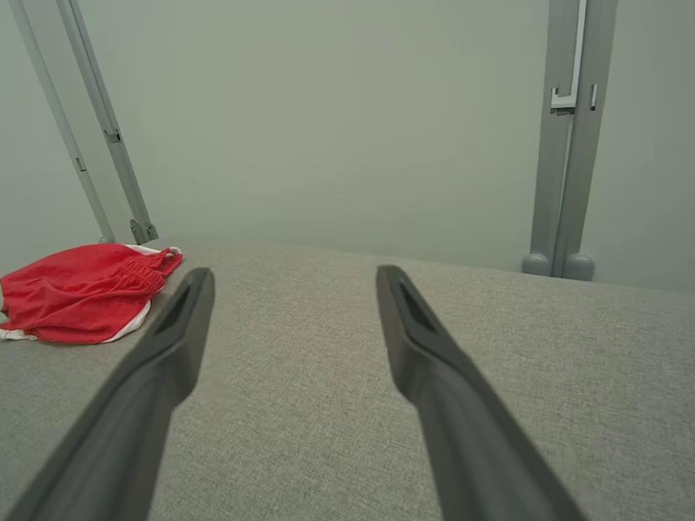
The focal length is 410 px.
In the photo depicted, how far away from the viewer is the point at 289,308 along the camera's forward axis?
40.9 centimetres

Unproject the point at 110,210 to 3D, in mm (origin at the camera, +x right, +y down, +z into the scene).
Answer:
(-592, -125, 950)

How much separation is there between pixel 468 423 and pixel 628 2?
64.7 cm

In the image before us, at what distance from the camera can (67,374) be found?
1.151ft

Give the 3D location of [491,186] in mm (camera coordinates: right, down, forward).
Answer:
(226, -118, 688)

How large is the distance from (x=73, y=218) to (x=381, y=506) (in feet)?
3.05

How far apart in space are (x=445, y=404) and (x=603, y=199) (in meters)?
0.68

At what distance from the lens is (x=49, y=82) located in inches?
30.60

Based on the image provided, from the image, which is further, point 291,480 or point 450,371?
point 291,480

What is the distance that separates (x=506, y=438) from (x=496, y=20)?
25.26 inches

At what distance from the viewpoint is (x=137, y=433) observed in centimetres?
6.3

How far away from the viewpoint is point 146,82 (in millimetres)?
823

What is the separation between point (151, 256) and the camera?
52.4 cm

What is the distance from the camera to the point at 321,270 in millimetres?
478

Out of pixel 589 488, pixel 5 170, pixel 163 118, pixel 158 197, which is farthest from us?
pixel 158 197

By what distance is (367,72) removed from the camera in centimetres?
66.3

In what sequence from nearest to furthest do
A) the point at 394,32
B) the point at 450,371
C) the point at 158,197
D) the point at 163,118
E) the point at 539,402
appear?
the point at 450,371, the point at 539,402, the point at 394,32, the point at 163,118, the point at 158,197

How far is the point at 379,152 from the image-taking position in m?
0.72

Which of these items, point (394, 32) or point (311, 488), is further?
point (394, 32)

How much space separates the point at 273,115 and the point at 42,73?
520 mm

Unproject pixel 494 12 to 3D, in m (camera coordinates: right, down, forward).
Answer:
(0.197, -0.336, 0.571)

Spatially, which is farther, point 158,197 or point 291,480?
point 158,197

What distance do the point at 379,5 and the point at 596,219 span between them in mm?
453
